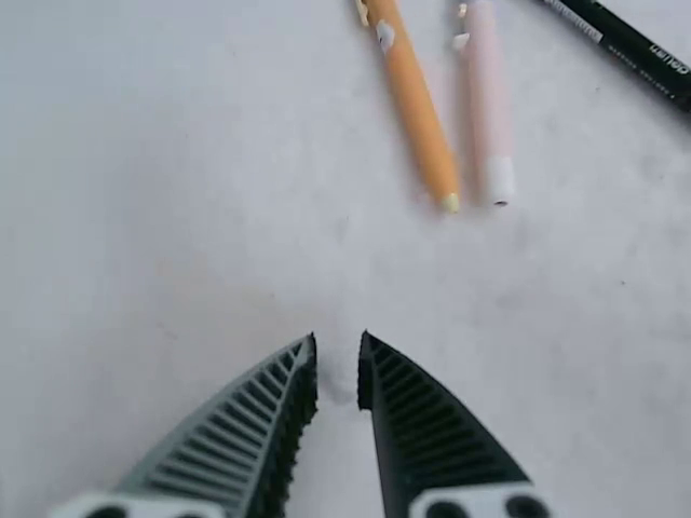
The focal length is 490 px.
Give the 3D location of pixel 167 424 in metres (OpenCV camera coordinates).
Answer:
(-0.059, 0.055, 0.161)

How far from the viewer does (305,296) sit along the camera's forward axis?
0.553 feet

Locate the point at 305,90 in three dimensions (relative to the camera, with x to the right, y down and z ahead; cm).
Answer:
(-1.7, -6.7, 19.5)

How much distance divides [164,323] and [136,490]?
99mm

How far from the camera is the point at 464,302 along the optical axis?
0.528 feet

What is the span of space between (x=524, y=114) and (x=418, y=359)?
0.321 ft

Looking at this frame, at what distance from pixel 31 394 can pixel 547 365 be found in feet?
0.571

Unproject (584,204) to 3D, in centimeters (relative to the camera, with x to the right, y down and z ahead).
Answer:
(8.1, -1.8, 16.6)

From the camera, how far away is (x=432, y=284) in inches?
6.47

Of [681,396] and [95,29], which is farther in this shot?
[95,29]

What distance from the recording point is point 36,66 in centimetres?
21.9

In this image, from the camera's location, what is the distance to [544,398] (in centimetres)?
14.9

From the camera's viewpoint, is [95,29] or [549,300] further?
[95,29]

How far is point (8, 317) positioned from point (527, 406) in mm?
185

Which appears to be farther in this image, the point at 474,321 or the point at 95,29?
the point at 95,29

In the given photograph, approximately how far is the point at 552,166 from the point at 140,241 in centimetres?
15.2

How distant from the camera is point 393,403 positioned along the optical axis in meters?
0.104

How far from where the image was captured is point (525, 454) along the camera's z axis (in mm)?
145

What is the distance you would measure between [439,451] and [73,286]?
0.501 ft

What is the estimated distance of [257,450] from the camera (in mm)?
92

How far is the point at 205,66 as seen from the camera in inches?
8.11
